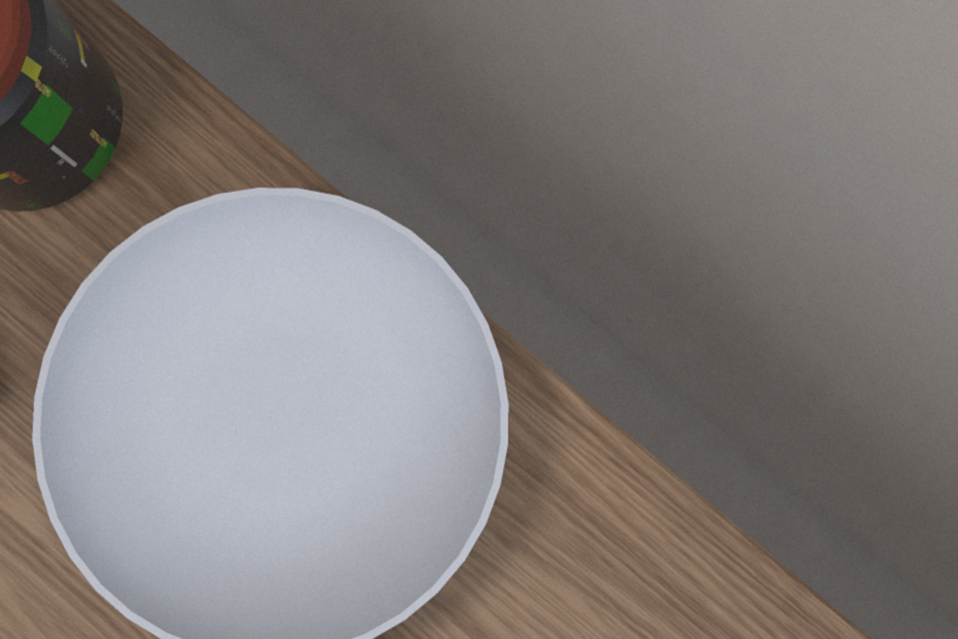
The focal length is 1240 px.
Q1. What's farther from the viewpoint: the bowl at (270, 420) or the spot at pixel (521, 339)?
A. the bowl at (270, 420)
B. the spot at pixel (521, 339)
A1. B

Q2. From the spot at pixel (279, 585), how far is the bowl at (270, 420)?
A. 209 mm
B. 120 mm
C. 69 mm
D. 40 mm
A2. C

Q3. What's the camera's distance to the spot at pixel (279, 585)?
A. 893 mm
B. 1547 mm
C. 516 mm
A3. C

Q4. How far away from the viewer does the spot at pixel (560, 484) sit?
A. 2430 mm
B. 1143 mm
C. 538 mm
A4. C

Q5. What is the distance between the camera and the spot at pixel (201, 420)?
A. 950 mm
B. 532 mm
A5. B

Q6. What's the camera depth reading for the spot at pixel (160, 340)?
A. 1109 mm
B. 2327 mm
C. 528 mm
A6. C

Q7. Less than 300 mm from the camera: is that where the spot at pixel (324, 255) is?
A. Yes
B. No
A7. B

